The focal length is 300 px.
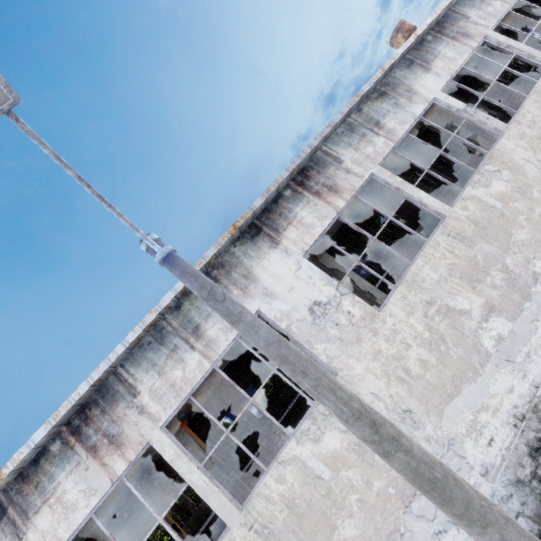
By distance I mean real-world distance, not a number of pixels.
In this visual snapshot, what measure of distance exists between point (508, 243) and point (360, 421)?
27.7ft

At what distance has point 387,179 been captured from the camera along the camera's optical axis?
9.40 metres

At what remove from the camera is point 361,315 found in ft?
26.4

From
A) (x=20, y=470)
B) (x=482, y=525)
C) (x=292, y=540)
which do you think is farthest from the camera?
(x=20, y=470)

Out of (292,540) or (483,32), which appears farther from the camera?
(483,32)

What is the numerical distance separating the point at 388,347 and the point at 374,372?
0.75 meters

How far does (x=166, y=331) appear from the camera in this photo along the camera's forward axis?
805 centimetres

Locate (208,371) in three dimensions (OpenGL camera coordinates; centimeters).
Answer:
(-162, -263, -783)

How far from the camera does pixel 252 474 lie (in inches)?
893

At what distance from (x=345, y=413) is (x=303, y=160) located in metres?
7.93

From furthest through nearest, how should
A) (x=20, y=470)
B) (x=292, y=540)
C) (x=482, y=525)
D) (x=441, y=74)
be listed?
(x=441, y=74) → (x=20, y=470) → (x=292, y=540) → (x=482, y=525)

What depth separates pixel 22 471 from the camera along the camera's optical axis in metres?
7.09

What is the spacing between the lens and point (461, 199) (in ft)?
29.8

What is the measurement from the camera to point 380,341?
780 centimetres

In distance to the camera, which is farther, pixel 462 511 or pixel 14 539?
pixel 14 539

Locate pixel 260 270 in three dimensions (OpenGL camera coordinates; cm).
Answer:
(-29, 1, -853)

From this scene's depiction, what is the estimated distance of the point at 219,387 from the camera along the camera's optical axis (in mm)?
24703

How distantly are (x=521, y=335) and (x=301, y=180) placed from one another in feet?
24.3

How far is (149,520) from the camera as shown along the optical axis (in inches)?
1082

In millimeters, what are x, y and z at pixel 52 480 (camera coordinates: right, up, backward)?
(-5030, -4828, -7015)

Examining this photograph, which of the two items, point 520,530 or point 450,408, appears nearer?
point 520,530

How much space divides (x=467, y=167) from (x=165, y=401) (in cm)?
1146

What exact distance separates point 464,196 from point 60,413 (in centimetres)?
1244
